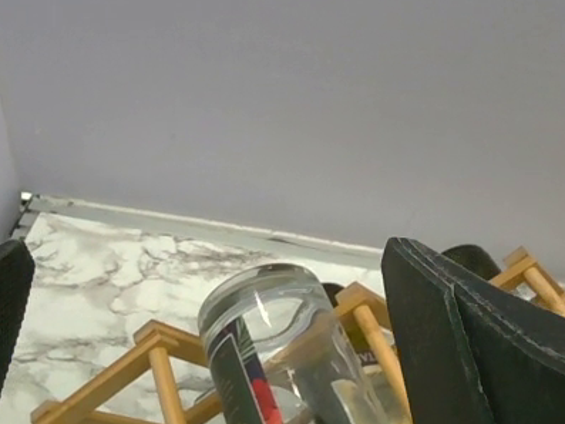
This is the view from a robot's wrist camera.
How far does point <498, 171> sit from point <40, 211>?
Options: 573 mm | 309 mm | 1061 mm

573 mm

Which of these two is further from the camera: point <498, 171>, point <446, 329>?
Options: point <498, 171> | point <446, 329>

point <498, 171>

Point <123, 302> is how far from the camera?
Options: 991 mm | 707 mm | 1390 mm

707 mm

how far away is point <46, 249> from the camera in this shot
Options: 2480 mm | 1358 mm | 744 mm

744 mm

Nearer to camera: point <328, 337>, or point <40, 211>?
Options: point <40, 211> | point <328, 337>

point <328, 337>

